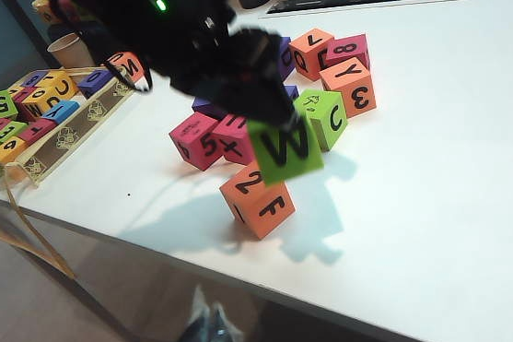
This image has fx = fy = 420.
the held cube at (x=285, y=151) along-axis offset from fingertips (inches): 8.9
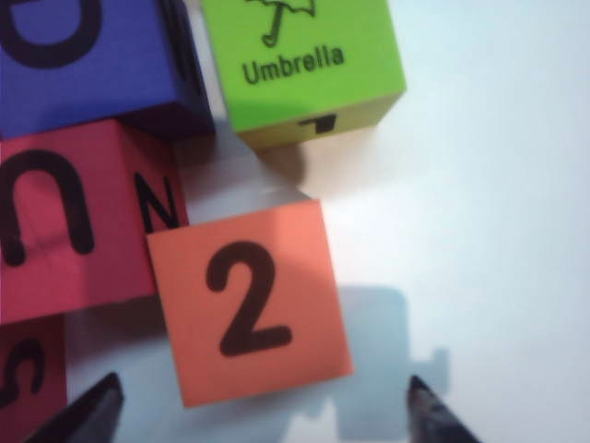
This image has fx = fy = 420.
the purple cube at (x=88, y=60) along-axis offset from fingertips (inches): 2.3
